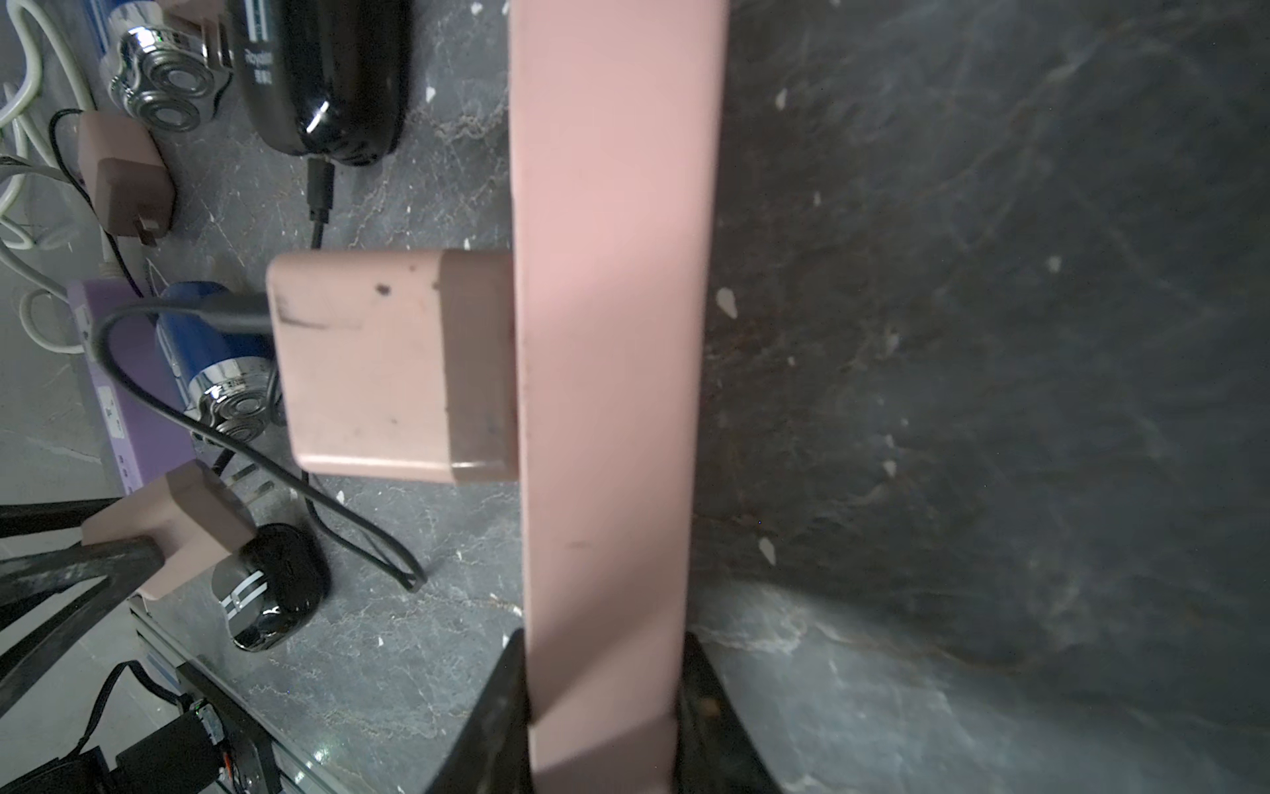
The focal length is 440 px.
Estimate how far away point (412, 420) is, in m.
0.074
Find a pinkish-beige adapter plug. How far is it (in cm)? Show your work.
Pixel: (182, 508)
Endpoints: (142, 488), (194, 575)
Size in the image = sqrt((194 - 142)^2 + (575 - 488)^2) = 101 px
True size ≈ 4.3 cm
Depth = focal length * true size / size in the image = 440 * 4.3 / 101 = 18.7 cm
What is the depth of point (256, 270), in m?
0.218
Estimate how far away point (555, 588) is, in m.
0.068
